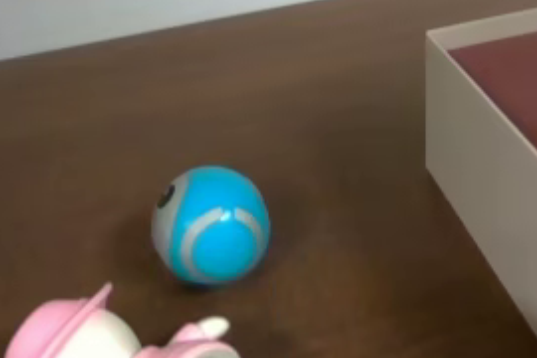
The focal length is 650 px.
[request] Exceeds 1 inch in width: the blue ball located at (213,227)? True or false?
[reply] true
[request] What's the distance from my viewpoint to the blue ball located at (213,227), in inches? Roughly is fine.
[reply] roughly 12 inches
